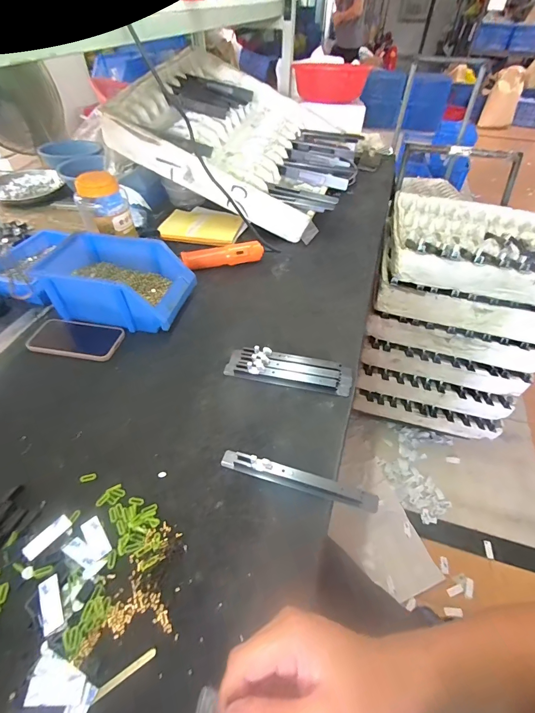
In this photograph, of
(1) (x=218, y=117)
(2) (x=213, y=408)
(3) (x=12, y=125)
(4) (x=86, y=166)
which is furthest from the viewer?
(3) (x=12, y=125)

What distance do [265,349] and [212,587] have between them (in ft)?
1.133

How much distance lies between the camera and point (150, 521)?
0.413 metres

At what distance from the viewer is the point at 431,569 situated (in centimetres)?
99.9

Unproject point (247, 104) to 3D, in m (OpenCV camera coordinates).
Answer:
(-0.057, -0.712, 0.957)

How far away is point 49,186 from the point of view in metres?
1.050

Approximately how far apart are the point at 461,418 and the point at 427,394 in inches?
5.61

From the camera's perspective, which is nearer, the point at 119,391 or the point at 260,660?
the point at 260,660

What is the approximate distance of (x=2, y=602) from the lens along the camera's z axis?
0.359 metres

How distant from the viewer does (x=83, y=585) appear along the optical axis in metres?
0.368

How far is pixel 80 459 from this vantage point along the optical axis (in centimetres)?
46.9

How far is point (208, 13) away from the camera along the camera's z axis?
2.158 feet

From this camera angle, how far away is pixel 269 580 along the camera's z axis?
37.4 cm

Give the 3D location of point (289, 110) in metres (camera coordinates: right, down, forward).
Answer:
(0.065, -0.746, 1.028)

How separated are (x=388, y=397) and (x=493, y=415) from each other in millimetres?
304

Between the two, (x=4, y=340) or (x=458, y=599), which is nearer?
(x=4, y=340)

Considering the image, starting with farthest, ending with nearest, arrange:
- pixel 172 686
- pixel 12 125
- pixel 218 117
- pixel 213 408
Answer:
pixel 12 125 > pixel 218 117 > pixel 213 408 > pixel 172 686

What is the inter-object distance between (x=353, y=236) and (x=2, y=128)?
1.337 m

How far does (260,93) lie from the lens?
39.89 inches

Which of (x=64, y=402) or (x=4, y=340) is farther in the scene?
(x=4, y=340)

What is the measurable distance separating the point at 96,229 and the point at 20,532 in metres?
0.604

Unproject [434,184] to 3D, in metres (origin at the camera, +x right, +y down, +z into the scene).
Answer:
(1.032, -1.062, 2.094)

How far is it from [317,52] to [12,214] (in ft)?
3.752
